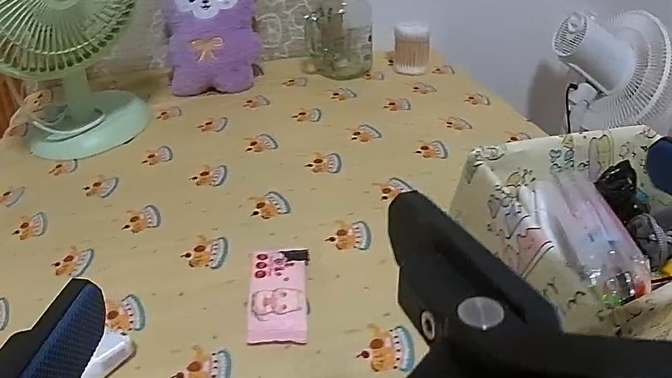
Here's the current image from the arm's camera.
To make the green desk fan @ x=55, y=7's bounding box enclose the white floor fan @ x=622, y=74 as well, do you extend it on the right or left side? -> right
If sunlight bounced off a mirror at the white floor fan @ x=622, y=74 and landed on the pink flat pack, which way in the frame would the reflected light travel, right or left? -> left
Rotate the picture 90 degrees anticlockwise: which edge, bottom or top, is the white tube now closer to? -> bottom
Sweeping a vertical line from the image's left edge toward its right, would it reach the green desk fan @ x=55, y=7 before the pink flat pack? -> yes
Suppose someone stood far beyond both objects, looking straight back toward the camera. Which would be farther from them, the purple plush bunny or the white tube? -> the white tube
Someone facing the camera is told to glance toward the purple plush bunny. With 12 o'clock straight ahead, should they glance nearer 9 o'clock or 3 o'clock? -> 3 o'clock
